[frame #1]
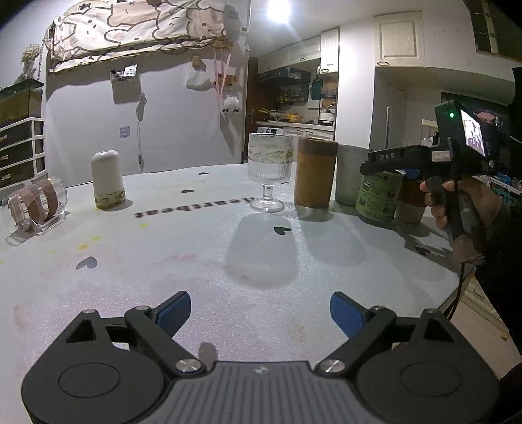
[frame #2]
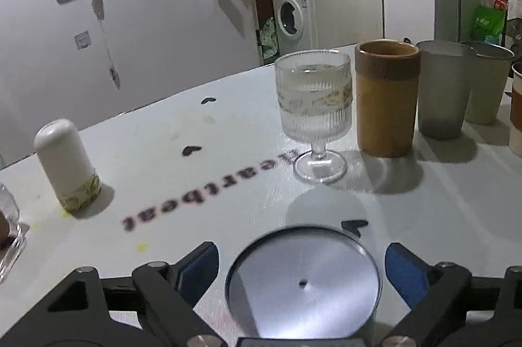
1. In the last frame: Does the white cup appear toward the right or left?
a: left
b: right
a
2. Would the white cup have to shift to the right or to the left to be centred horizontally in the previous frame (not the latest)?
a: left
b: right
a
